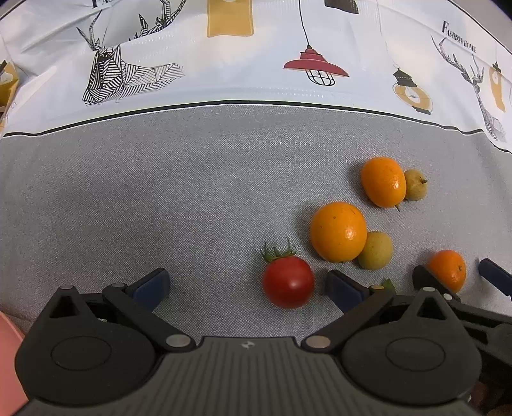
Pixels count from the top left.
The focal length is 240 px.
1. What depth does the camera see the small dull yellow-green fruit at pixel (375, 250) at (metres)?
0.141 metres
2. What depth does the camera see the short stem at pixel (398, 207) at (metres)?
0.162 metres
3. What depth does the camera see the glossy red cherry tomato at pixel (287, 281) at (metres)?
0.128 metres
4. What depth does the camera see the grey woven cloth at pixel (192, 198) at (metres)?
0.165 metres
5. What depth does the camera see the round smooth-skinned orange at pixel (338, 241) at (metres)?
0.134 metres
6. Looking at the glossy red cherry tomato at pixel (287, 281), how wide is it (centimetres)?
3.1 centimetres
